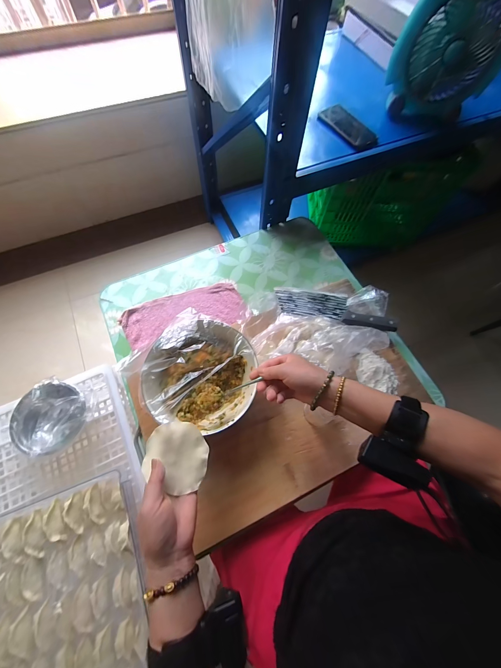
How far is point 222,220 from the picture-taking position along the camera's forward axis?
1.229 m

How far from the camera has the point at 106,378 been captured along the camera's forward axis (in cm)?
63.7

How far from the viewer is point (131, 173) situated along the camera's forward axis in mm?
1257

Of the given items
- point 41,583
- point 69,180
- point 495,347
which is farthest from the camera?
point 69,180

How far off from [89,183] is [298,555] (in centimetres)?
159.6

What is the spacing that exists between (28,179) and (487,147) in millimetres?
1847

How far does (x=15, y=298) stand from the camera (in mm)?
1227

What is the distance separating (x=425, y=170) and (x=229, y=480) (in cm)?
109.9

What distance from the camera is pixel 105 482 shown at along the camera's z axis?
532mm

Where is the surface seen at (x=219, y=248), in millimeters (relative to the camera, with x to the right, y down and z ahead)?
(-82, -225, 675)

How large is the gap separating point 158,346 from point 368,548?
1.304ft

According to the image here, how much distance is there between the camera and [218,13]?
0.496 metres

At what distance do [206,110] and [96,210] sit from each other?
767 mm

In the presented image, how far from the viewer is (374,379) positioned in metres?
0.522

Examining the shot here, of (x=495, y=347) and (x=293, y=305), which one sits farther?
(x=495, y=347)

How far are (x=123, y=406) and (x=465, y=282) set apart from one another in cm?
135.1

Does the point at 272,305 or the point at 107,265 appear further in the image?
the point at 107,265

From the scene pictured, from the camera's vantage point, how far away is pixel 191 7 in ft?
1.946

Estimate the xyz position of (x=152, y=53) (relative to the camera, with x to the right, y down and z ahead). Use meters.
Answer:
(-0.420, -1.200, 1.099)

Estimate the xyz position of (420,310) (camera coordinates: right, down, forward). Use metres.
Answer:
(0.820, -0.112, 1.239)

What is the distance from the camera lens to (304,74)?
425 millimetres

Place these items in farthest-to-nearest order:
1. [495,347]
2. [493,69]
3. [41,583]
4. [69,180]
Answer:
[69,180] > [495,347] > [493,69] > [41,583]

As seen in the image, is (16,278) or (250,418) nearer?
(250,418)
